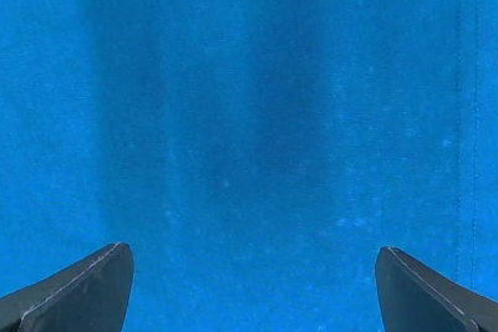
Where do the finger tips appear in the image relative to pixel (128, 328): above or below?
In the image, the finger tips are above pixel (128, 328).
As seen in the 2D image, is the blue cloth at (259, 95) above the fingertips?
Yes.
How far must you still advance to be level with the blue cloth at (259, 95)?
Close to 67 mm.
